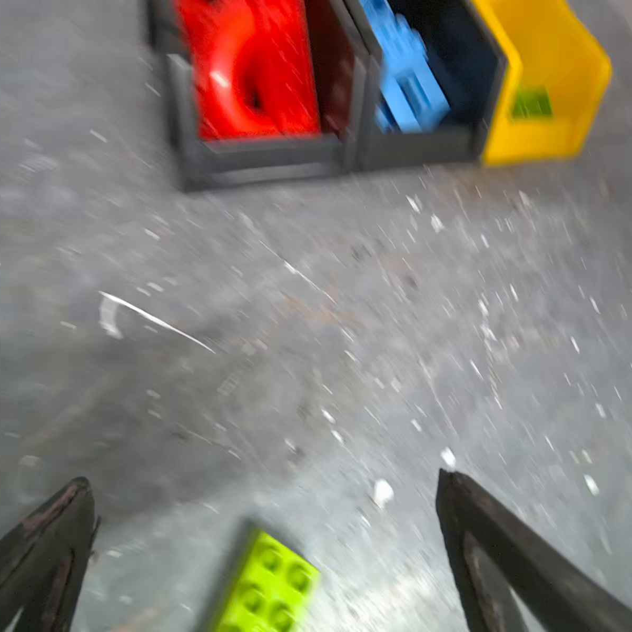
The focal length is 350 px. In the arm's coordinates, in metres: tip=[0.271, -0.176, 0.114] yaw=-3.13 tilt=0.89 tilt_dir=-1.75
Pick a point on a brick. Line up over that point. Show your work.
Brick: at (268, 580)
Going straight down, the gripper lands at: (221, 483)
Gap right in the image ≈ 0.022 m
Gap up in the image ≈ -0.037 m
Image right, in the arm's axes = (cos(yaw), sin(yaw)) = (cos(-3.13), sin(-3.13)) = (-1.000, -0.012)
Image up, in the arm's axes = (-sin(yaw), cos(yaw)) = (0.012, -1.000)
Move = gap right * image right + gap up * image up = 0.022 * (-1.000, -0.012) + (-0.037) * (0.012, -1.000) = (-0.022, 0.037) m
New position = tip + move = (0.271, -0.176) + (-0.022, 0.037) = (0.249, -0.139) m
Distance to move = sqrt((-0.022)^2 + 0.037^2) = 0.043 m
Lined up to begin with (within 0.02 m)? 0.043 >= 0.02, so no
